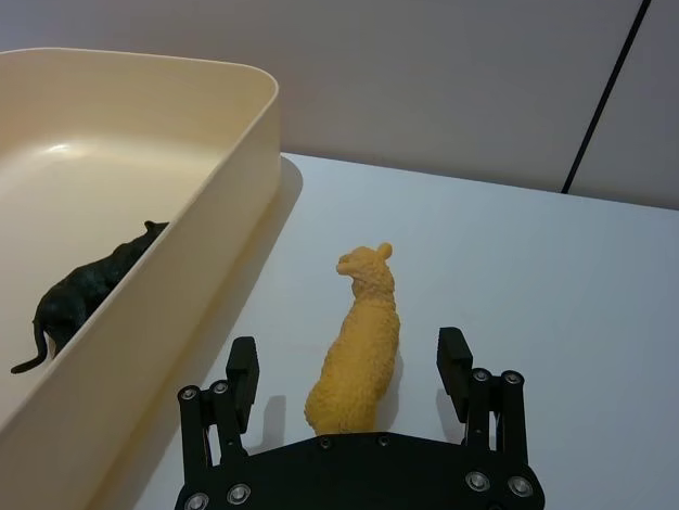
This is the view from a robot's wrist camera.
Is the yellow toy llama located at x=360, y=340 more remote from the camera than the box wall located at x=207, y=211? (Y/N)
N

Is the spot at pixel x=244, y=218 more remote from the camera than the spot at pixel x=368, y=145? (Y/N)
N

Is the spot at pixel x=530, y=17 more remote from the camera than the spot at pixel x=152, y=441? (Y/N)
Y

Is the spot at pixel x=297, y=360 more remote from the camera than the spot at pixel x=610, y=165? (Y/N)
N

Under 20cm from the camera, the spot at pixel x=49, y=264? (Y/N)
N

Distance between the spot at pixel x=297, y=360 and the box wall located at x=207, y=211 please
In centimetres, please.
9.1cm

